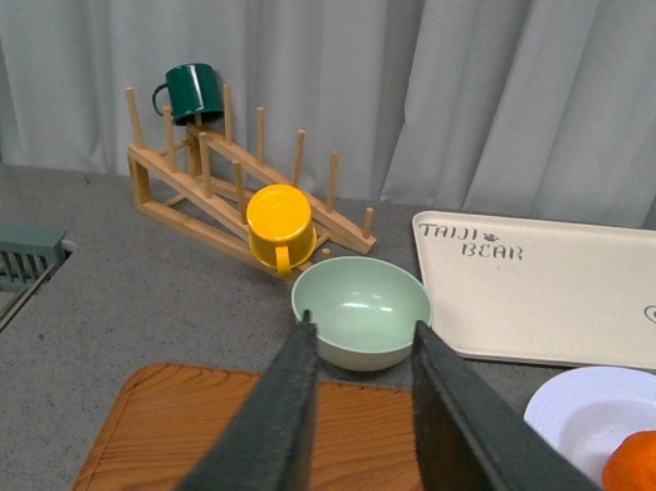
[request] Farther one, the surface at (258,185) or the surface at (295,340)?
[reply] surface at (258,185)
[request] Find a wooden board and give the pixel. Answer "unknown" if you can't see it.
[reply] (180,436)
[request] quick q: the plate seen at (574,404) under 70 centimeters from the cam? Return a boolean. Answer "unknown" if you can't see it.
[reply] true
